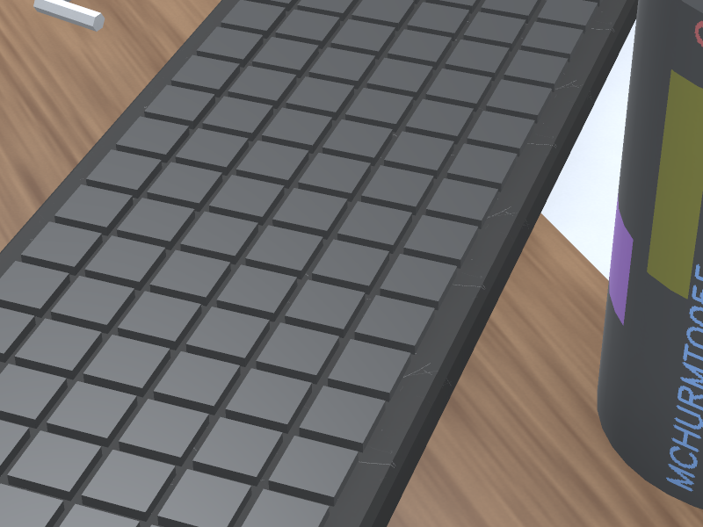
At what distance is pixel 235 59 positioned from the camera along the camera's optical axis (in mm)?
561

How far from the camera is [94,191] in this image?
502 millimetres

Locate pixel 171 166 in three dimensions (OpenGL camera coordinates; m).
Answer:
(-0.051, 0.028, -0.512)

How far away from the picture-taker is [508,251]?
1.598 feet

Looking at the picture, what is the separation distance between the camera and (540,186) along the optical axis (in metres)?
0.512

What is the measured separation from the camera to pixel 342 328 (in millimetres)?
453

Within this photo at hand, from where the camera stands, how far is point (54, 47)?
59.9 centimetres

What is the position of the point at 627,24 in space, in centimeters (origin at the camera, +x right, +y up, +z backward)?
(9.2, 7.9, -59.5)

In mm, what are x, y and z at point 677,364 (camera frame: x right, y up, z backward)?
(73, -22, -399)

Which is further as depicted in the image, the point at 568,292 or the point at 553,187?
the point at 553,187

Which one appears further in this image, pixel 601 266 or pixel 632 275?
pixel 601 266

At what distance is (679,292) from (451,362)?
79 mm

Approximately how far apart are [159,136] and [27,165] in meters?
0.046

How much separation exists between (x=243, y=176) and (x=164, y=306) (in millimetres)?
64

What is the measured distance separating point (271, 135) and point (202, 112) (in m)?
0.026

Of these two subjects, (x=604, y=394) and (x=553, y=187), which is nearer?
(x=604, y=394)

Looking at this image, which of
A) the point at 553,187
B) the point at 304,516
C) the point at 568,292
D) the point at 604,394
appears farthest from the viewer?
the point at 553,187

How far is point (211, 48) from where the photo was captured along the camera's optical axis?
56.5cm

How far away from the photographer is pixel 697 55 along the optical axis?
1.168 ft

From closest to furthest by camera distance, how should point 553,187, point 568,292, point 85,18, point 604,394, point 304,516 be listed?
point 304,516
point 604,394
point 568,292
point 553,187
point 85,18

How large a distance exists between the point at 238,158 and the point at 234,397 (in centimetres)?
10.7

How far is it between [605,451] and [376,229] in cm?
9.1

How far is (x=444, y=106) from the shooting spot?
53.7 centimetres
